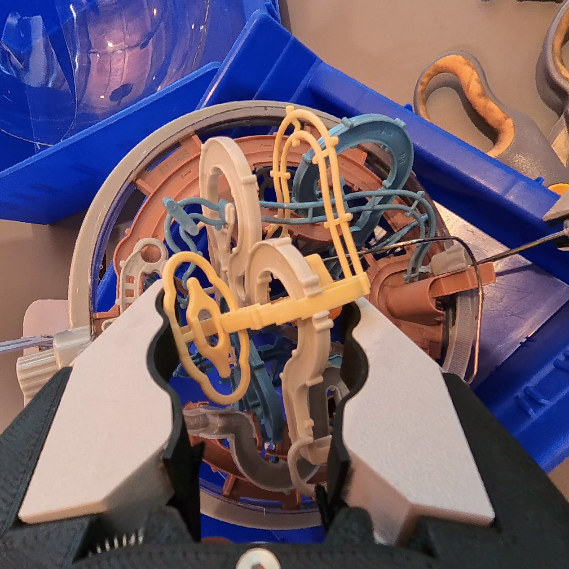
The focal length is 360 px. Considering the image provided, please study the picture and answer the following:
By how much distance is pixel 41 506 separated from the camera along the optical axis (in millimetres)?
54

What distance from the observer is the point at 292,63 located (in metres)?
0.213

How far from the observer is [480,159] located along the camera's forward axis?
19.3cm

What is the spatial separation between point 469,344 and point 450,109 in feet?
0.497

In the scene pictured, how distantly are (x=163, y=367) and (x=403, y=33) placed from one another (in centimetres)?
27.2

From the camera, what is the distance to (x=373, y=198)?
0.569 feet

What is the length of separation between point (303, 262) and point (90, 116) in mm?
283

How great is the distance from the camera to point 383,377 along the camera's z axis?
0.087 metres

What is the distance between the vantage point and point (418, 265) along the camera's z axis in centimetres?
19.8

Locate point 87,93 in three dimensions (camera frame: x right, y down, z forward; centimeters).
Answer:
(-15.9, -15.1, 29.9)

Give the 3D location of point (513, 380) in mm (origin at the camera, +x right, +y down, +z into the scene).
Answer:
(118, 51, 191)

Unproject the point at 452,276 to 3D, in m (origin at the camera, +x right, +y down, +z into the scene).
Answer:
(0.081, -0.002, 0.184)

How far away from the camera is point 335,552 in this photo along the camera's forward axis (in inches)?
1.90

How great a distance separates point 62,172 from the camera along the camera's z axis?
0.266 m

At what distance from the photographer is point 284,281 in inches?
4.36
